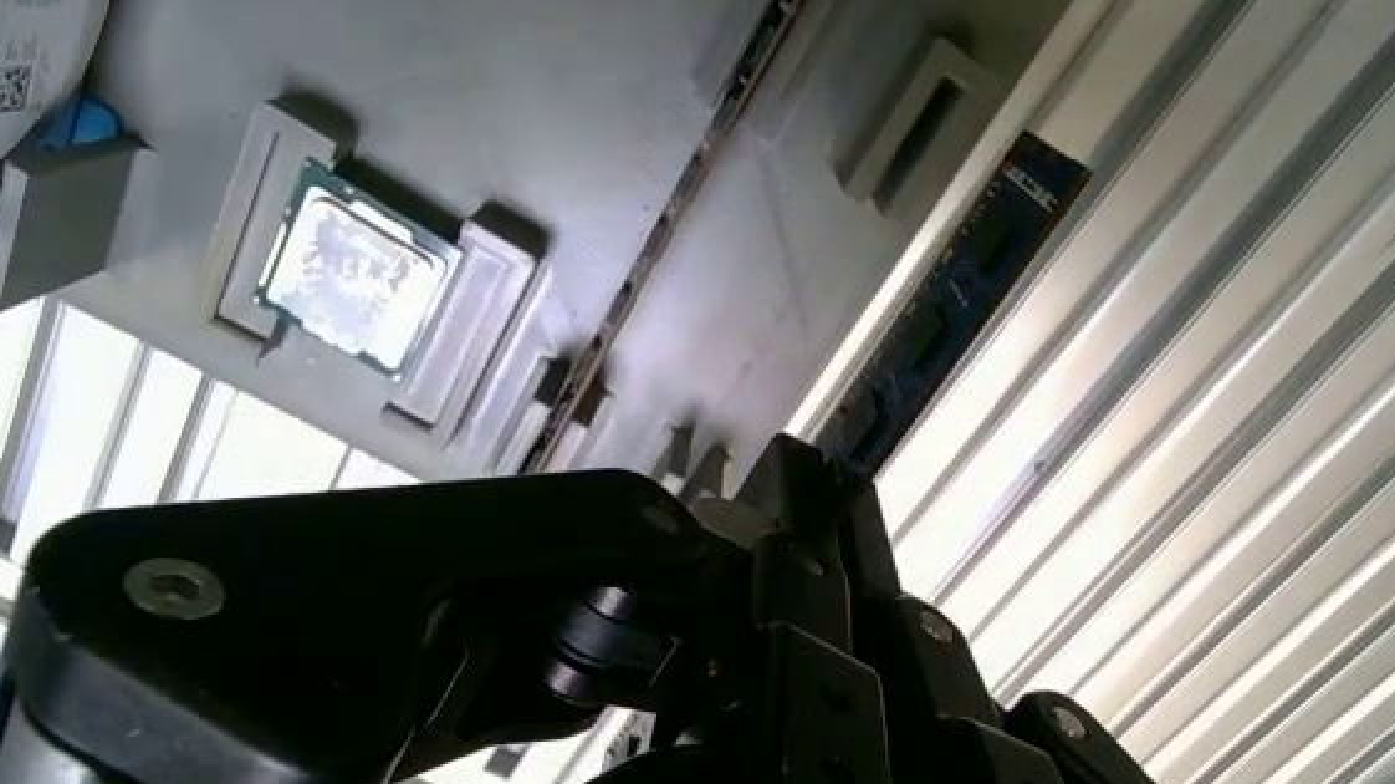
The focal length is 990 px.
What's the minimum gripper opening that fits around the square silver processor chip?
3.6 centimetres

